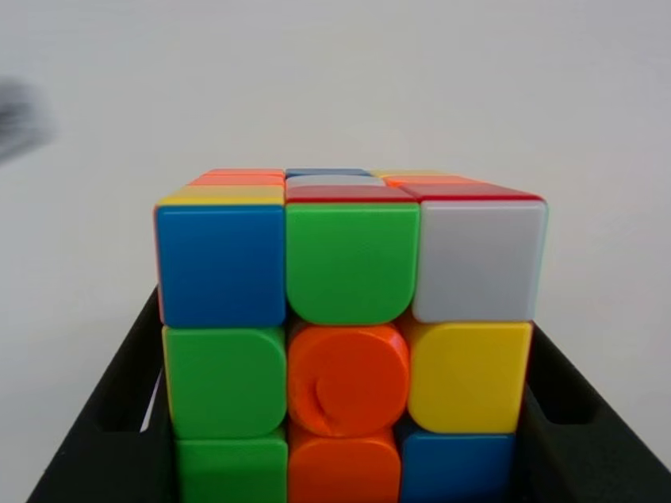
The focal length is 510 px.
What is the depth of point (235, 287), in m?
0.075
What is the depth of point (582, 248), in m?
0.259
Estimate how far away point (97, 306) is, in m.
0.289
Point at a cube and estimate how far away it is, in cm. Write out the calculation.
Location: (223, 362)
Endpoints: (167, 382), (285, 382)
Size in the image = 285 - 167 = 118 px
True size: about 1.8 cm
Depth = focal length * true size / size in the image = 510 * 1.8 / 118 = 7.8 cm
